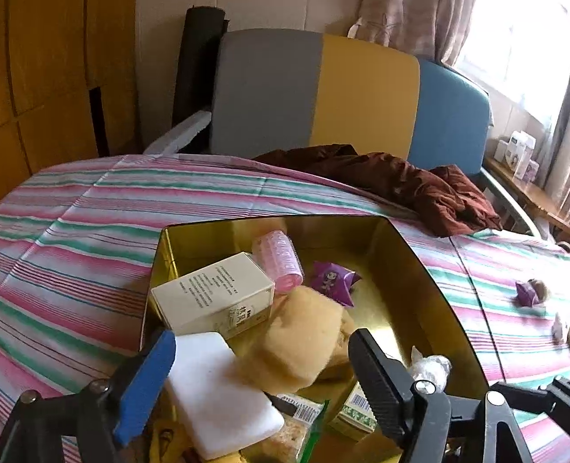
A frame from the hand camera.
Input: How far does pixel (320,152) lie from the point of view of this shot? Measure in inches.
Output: 26.0 inches.
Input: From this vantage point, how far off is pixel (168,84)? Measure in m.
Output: 1.118 meters.
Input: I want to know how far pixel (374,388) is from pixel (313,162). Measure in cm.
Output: 61.2 centimeters.
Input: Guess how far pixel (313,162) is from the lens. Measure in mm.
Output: 649 millimeters.
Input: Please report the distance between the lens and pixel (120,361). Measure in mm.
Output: 195 millimeters.
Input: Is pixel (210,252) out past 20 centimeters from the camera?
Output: Yep.
